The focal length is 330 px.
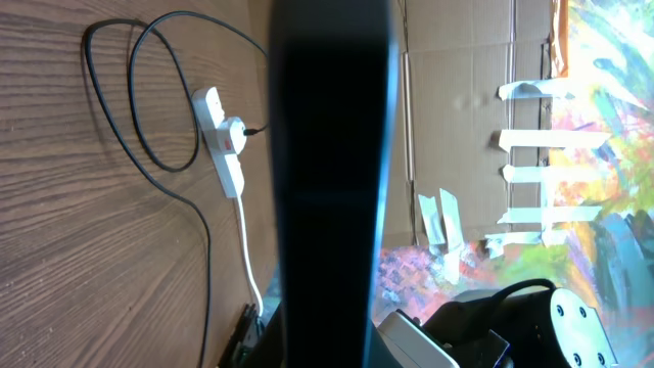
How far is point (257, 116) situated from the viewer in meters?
0.927

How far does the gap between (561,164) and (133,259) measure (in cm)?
118.2

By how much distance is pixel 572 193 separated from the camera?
1.066 metres

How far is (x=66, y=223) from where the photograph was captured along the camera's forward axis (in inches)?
10.39

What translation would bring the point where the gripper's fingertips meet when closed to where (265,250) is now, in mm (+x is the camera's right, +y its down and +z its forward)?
(-165, 142, 784)

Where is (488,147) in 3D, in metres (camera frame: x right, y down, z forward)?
(0.503, -0.115, 1.033)

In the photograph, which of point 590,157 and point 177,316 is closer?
point 177,316

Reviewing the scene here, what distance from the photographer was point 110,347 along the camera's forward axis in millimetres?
298

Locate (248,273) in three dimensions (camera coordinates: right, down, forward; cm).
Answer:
(-16.9, 19.0, 70.9)

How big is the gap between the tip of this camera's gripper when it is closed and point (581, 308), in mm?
219

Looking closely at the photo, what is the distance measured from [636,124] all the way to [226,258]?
4.065 ft

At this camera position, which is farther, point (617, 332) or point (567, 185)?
point (617, 332)

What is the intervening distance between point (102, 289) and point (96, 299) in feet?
0.034

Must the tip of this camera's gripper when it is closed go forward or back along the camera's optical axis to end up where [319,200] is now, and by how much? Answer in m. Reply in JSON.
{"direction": "back", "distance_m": 0.045}

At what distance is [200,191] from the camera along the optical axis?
51.8 centimetres

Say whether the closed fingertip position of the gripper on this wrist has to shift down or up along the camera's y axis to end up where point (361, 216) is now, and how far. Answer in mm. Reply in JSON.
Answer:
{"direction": "up", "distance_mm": 29}

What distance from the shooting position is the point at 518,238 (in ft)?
3.624

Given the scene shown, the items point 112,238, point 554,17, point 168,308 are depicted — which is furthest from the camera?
point 554,17

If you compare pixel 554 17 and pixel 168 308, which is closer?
pixel 168 308

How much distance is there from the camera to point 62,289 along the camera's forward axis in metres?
0.254

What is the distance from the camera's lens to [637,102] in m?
0.990

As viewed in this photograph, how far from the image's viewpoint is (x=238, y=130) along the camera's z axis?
0.565 metres

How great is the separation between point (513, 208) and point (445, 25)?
0.614m

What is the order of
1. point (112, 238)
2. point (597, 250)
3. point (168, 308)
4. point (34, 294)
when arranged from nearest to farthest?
point (34, 294) < point (112, 238) < point (168, 308) < point (597, 250)

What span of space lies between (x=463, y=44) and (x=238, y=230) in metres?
0.815

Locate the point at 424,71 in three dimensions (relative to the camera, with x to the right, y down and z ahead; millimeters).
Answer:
(287, -337, 984)

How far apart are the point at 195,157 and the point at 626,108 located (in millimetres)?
1225
